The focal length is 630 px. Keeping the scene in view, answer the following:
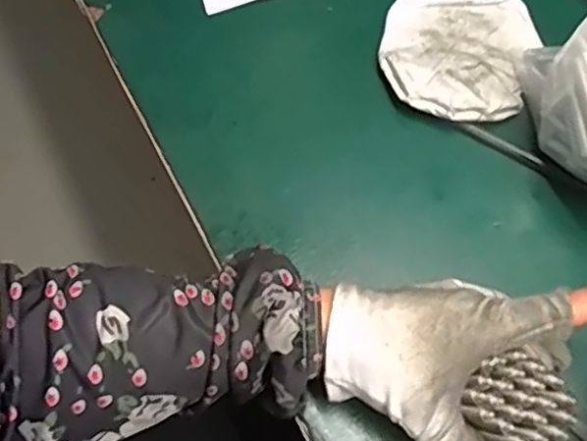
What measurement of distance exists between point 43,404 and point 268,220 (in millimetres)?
160

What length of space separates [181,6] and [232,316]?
0.272 m

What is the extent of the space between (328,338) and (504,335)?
0.079 m

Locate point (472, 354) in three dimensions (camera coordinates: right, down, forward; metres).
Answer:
(0.081, 0.060, 0.294)

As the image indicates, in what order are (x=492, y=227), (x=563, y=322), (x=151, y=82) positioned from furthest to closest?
(x=151, y=82)
(x=492, y=227)
(x=563, y=322)

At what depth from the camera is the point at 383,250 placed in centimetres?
38.4

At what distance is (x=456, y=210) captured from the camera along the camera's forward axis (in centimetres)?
38.8

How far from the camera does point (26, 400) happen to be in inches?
11.70

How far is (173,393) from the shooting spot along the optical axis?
0.315 meters

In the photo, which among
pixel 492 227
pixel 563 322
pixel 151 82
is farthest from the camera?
pixel 151 82

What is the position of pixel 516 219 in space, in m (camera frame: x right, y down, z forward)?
(0.134, -0.001, 0.383)

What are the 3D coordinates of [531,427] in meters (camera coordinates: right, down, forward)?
(0.106, 0.092, 0.292)

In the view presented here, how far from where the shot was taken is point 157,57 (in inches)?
17.56

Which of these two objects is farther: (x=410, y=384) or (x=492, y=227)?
(x=492, y=227)

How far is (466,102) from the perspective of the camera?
1.301 ft

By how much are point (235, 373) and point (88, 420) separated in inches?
3.08

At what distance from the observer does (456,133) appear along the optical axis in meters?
0.411

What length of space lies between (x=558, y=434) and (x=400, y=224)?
14.4 cm

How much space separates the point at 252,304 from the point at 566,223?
20.6 centimetres

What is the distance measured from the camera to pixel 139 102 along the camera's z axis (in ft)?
1.409

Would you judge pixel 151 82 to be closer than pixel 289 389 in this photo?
No

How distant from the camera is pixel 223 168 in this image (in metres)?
0.402

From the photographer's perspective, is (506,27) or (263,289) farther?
(506,27)
